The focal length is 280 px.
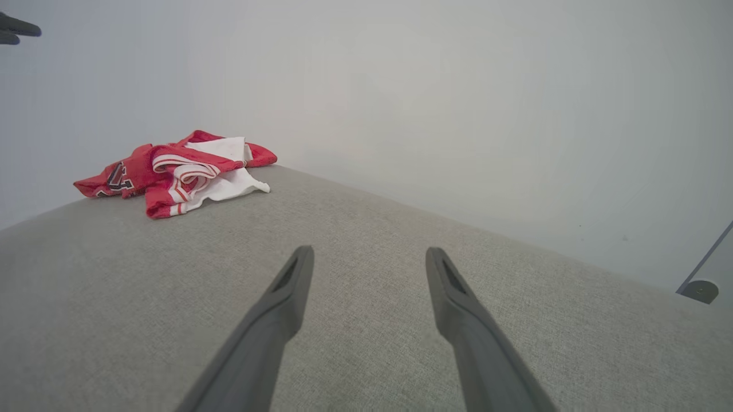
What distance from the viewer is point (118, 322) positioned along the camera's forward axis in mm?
219

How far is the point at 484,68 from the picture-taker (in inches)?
17.30

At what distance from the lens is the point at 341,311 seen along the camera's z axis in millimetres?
223

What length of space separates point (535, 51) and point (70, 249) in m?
0.645

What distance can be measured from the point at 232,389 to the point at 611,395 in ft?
0.739

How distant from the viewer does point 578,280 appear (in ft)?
0.870

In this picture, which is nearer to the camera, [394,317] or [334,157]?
[394,317]

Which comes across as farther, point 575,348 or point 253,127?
point 253,127

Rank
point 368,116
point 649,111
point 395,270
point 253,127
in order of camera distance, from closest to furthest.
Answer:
point 395,270 → point 649,111 → point 368,116 → point 253,127

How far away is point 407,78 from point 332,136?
225 mm

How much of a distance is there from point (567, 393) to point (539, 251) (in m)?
0.180

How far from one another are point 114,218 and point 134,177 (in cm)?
7.0

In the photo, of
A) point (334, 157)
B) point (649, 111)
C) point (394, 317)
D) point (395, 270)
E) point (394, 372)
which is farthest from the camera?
point (334, 157)

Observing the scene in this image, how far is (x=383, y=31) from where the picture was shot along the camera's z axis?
497mm

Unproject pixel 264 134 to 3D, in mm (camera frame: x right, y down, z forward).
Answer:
(-283, -261, 779)

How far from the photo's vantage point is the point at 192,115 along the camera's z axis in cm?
83.9

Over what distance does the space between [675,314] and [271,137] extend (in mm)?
823

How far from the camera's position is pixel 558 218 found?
1.565 ft

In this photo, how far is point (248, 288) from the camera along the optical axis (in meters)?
0.243

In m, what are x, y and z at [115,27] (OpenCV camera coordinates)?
(-0.738, -0.592, 0.782)

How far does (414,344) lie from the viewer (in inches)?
7.85

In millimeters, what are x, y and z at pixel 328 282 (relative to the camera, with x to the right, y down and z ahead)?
(-33, 48, 250)

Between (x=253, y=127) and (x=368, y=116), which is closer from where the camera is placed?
(x=368, y=116)
